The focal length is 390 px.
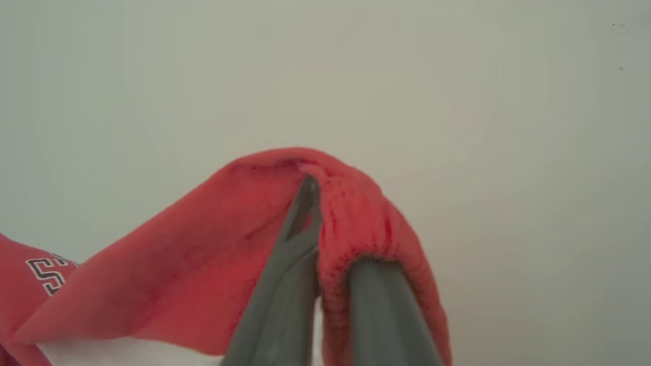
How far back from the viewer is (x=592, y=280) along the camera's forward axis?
289 mm

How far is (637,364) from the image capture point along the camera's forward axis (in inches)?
11.08

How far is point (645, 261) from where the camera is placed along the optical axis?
0.910ft

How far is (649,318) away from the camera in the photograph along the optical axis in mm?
274

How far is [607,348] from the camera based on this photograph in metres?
0.288
